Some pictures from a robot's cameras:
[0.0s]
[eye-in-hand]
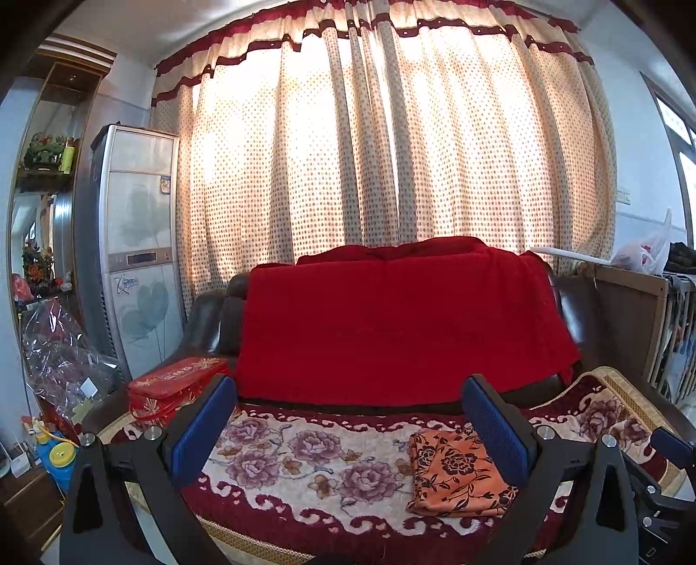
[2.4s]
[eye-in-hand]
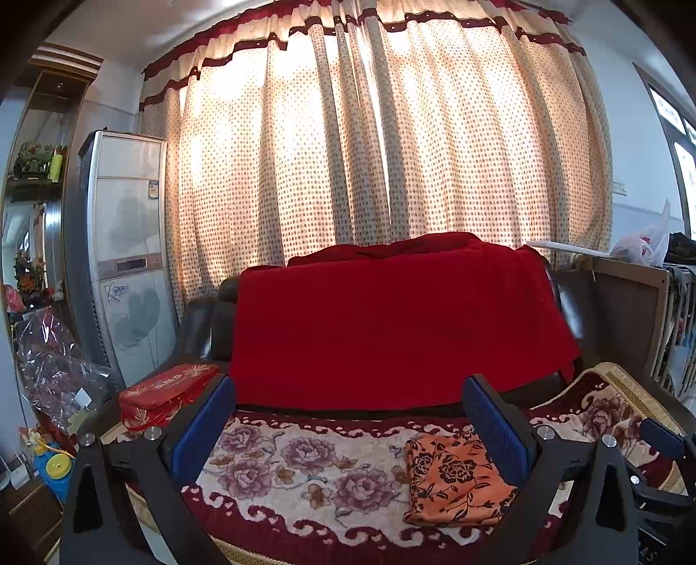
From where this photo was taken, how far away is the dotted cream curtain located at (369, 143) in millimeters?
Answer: Depth: 1009 millimetres.
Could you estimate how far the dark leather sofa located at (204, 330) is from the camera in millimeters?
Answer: Somewhere near 1166 millimetres.
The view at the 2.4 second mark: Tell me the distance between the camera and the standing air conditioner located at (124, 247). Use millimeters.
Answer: That's 970 millimetres.
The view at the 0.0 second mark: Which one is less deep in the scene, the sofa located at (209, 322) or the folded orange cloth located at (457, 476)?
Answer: I'd say the folded orange cloth.
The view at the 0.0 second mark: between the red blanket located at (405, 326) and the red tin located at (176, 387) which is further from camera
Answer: The more distant is the red blanket.
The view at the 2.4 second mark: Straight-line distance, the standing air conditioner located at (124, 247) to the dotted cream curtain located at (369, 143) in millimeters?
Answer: The distance is about 1289 millimetres.
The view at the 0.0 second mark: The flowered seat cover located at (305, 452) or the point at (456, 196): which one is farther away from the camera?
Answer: The more distant is the point at (456, 196).
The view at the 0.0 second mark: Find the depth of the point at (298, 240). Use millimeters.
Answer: Approximately 1234 millimetres.
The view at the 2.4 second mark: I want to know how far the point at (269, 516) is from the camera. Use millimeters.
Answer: Somewhere near 389 millimetres.
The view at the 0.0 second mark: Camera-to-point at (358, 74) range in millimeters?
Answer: Its depth is about 961 millimetres.
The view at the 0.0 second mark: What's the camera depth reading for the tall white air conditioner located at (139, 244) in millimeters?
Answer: Maybe 1046 millimetres.
